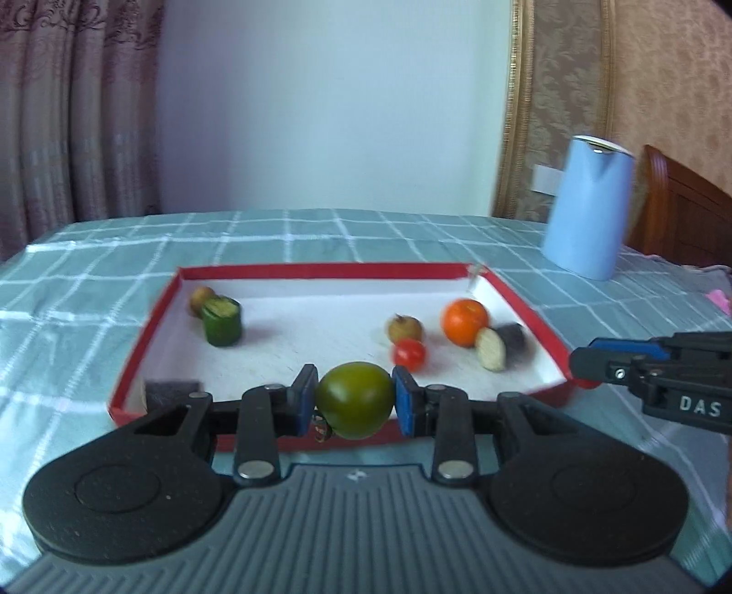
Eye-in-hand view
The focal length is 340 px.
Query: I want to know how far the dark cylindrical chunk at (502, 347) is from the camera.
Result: About 23.9 centimetres.
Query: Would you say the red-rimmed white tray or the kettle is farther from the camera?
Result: The kettle.
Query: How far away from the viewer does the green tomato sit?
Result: About 12.6 centimetres.
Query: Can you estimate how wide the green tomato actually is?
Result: About 3.1 centimetres.
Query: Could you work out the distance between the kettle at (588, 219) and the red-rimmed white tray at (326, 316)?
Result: About 44.7 centimetres.
